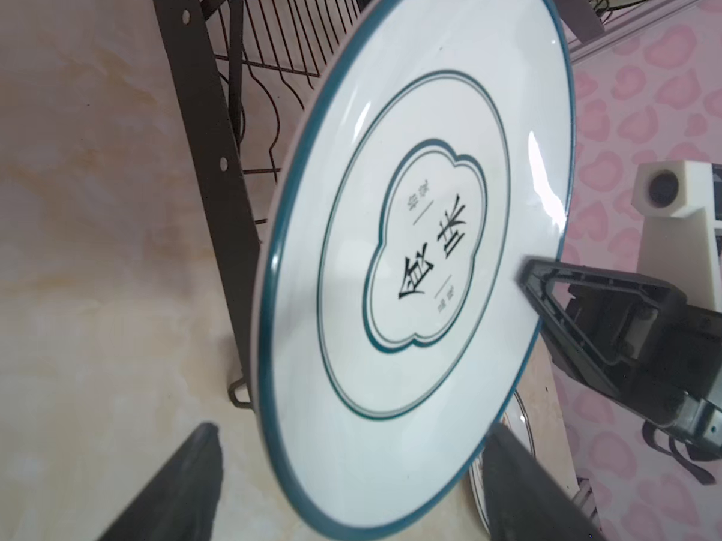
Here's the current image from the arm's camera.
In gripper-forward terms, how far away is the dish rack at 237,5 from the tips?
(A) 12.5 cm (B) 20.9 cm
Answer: B
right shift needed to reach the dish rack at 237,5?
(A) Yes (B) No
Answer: B
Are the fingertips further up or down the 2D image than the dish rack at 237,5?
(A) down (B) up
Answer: A
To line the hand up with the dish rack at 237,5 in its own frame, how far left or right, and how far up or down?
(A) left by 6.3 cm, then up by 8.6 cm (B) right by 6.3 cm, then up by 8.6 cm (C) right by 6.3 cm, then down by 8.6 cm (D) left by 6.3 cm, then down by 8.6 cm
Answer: A
